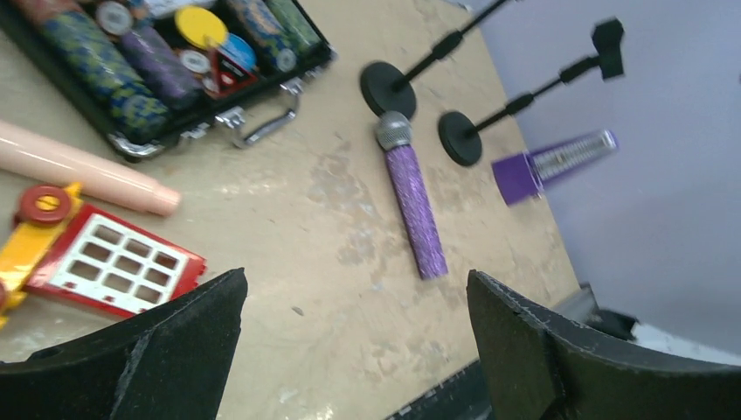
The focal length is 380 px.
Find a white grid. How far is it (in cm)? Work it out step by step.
Position in the image: (86, 288)
Edge pixels: (104, 302), (136, 232)
Apparent size = sqrt((136 - 104)**2 + (302 - 232)**2) = 77 px
Physical size ~ 5.4 cm
Depth = focal length * physical size / apparent size = 380 * 5.4 / 77 = 26.6 cm
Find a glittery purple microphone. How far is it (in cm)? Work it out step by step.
Position in the image: (392, 129)
Edge pixels: (388, 112), (431, 277)
Apparent size = sqrt((431 - 388)**2 + (277 - 112)**2) = 171 px
Physical size ~ 23.5 cm
Depth = focal length * physical size / apparent size = 380 * 23.5 / 171 = 52.2 cm
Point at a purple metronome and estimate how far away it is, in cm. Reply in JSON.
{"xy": [531, 170], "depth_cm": 69.2}
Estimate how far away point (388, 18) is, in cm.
67.7
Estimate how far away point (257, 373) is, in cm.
34.5
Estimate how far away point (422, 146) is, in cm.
61.6
